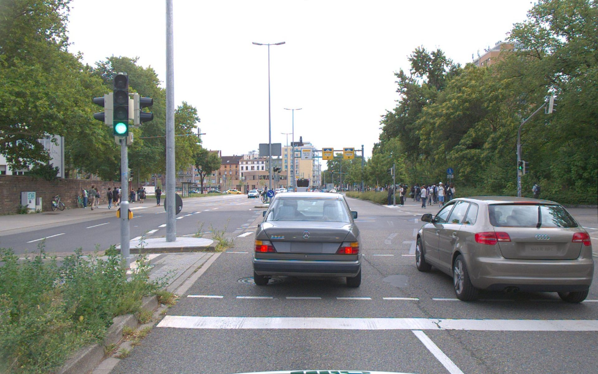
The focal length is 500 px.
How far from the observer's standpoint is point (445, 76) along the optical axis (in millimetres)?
65824

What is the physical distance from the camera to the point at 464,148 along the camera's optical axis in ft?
172

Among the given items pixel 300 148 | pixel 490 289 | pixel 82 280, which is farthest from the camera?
pixel 300 148

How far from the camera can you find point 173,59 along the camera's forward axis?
1319cm

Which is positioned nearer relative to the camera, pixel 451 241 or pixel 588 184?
pixel 451 241

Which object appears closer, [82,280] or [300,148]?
[82,280]

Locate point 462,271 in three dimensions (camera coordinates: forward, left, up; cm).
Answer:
(725, -229, -120)

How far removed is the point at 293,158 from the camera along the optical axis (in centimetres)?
7234

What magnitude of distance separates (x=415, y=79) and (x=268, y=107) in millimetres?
35718

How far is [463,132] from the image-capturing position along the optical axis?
50.6 metres

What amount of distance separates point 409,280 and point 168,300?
4.17 m

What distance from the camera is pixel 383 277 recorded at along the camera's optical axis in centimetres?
882

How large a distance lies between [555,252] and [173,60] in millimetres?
10266

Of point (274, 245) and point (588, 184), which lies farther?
point (588, 184)

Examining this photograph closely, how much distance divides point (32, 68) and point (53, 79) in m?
1.94

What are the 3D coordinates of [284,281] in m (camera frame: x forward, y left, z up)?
(7.91, 0.31, -1.46)

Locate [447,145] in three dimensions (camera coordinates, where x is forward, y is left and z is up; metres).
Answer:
(49.40, -14.09, 3.64)

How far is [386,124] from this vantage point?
215 ft

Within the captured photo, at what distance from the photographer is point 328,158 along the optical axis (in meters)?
77.6

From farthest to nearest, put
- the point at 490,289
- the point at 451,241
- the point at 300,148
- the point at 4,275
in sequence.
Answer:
the point at 300,148 → the point at 451,241 → the point at 490,289 → the point at 4,275

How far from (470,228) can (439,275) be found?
94.3 inches

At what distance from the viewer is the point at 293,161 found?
7234 cm

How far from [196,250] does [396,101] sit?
63.6m
